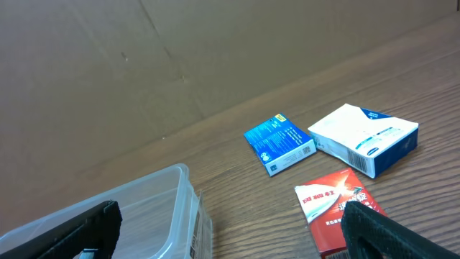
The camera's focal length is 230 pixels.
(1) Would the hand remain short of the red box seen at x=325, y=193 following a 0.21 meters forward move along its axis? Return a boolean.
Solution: false
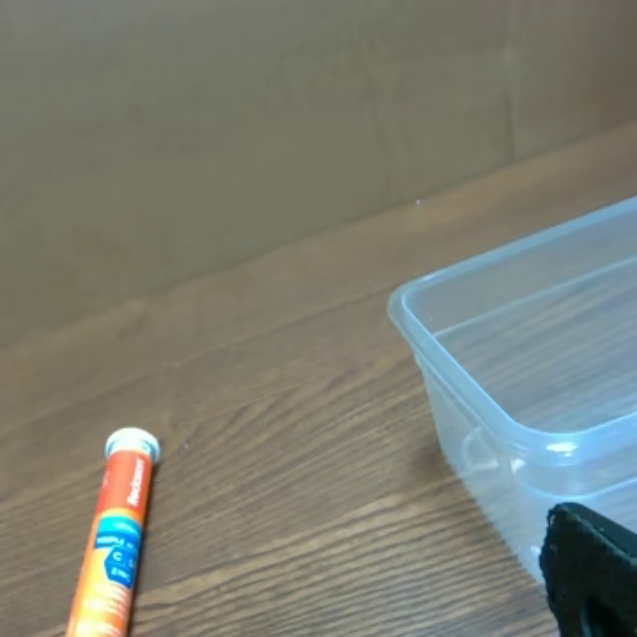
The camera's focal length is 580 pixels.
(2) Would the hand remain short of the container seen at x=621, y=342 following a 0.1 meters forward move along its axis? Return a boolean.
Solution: true
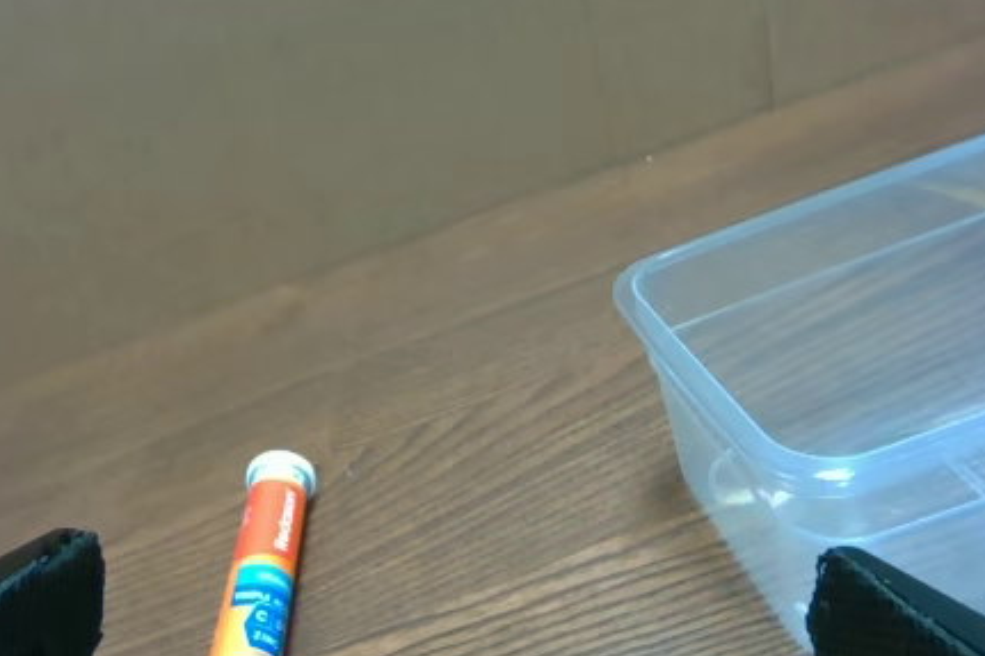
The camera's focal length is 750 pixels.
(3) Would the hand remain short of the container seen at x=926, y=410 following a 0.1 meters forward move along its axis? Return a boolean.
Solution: true
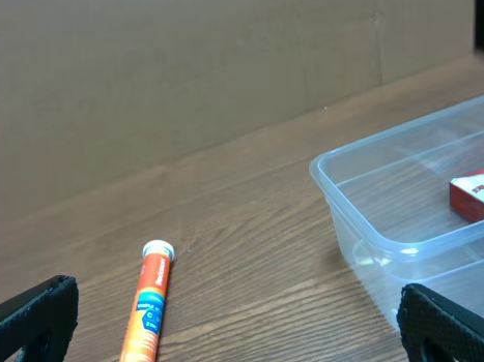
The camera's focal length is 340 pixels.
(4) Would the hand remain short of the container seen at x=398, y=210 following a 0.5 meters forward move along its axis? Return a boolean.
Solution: false
